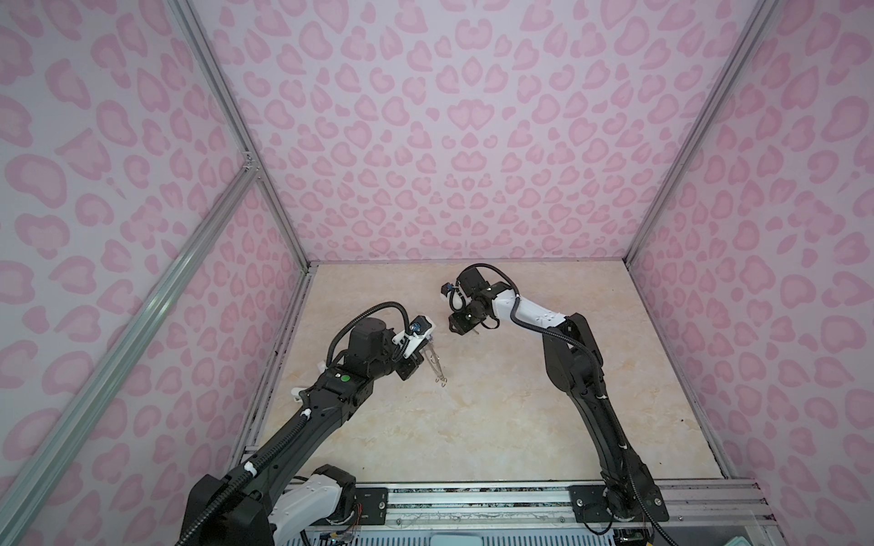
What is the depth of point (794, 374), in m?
0.692
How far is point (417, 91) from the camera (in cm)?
84.9
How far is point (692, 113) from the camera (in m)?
0.876
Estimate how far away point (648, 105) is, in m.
0.867
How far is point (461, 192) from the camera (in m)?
1.060
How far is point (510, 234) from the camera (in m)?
1.186
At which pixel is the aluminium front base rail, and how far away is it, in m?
(441, 506), 0.763 m
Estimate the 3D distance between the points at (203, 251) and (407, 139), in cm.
56.8
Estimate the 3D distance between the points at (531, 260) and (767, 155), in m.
0.671
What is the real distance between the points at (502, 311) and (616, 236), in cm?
67.9
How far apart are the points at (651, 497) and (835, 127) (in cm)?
80.6
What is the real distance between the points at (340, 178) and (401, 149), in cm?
20.7
